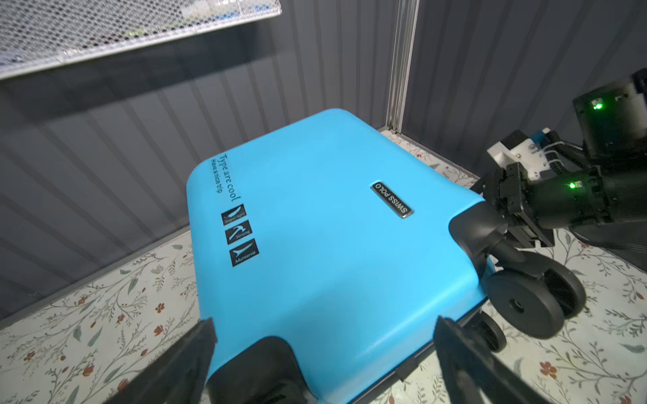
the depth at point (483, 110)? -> 0.532 meters.
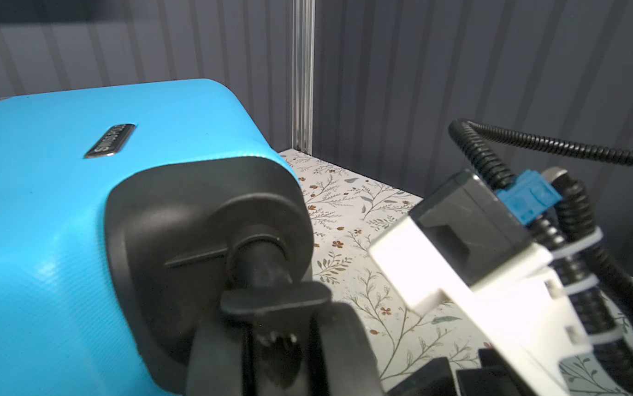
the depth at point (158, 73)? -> 0.530 meters.
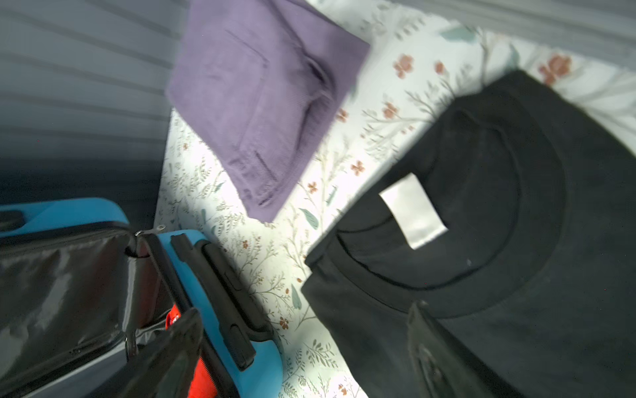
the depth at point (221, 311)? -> 0.298 meters.
